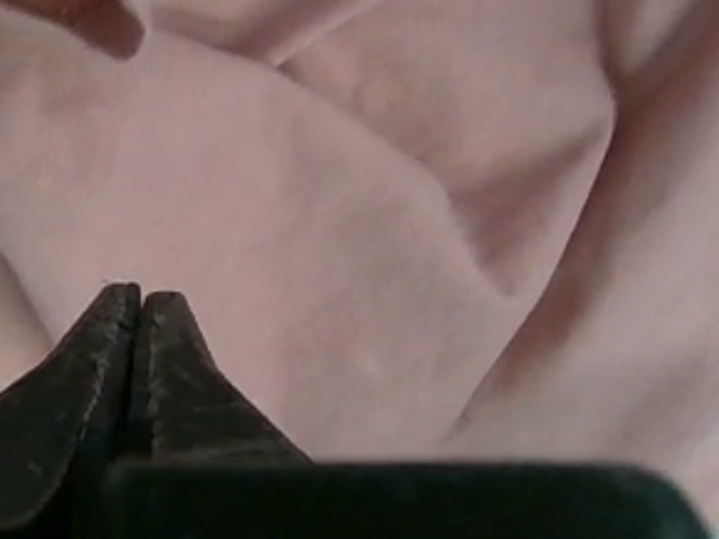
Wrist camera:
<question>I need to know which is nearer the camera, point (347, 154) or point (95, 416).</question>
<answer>point (95, 416)</answer>
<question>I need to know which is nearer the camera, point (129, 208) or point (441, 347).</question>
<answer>point (129, 208)</answer>
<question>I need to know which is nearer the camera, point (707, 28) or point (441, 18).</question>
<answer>point (441, 18)</answer>
